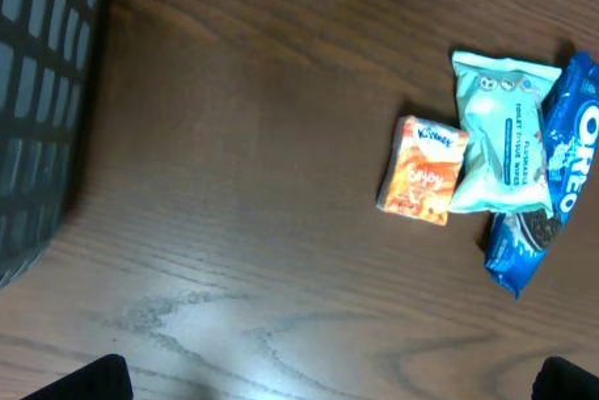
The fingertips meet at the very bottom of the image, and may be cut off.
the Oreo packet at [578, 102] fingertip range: 327 mm
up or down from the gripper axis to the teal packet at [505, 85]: Up
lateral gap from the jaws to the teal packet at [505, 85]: Right 129 mm
